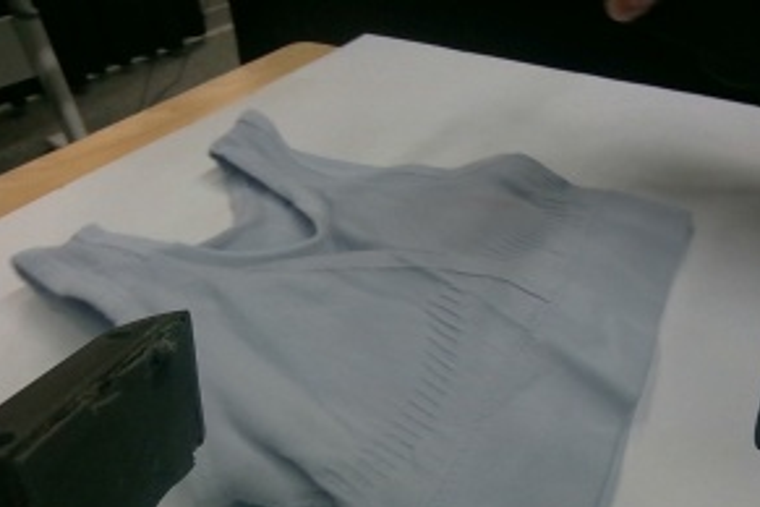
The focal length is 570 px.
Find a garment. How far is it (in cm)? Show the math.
Location: (424, 304)
Edges: (24, 252), (625, 432)
Size in pixels = √((625 − 24)² + (432 − 252)²) = 627 px
Actual size ≈ 31.5 cm
Depth = focal length × actual size ÷ size in pixels = 570 × 31.5 ÷ 627 = 28.6 cm
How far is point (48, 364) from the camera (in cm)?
28.0
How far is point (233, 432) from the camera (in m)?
0.206
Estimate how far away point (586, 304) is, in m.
0.290
